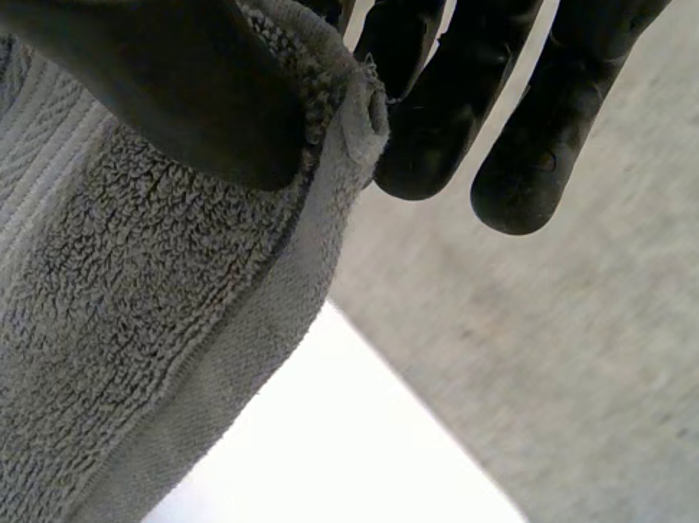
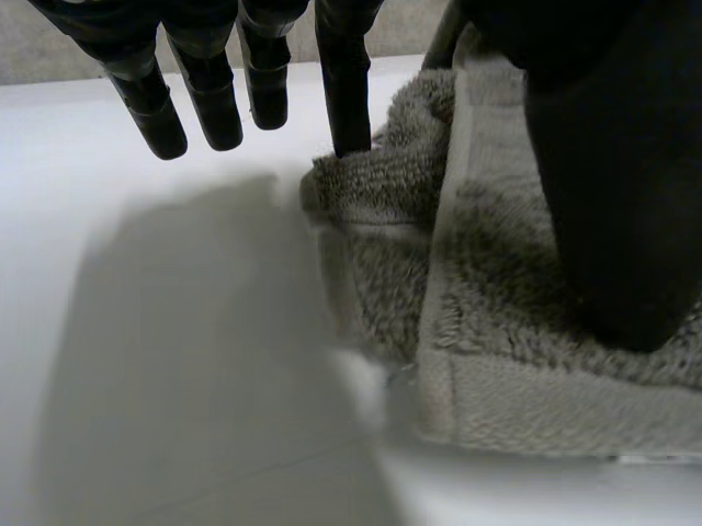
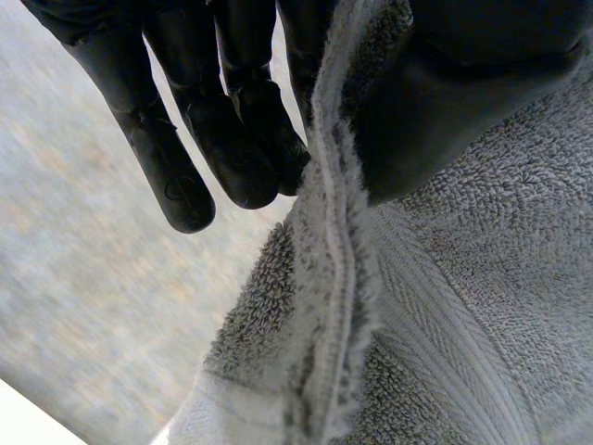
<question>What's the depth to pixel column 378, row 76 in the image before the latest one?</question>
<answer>49.9 cm</answer>
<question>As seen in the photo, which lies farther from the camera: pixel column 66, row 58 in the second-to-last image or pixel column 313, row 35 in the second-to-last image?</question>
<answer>pixel column 313, row 35 in the second-to-last image</answer>
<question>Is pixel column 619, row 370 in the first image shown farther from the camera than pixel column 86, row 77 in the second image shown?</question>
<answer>yes</answer>
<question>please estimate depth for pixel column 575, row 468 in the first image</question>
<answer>68.4 cm</answer>
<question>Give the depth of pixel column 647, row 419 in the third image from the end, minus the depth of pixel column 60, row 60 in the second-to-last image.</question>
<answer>18.4 cm</answer>
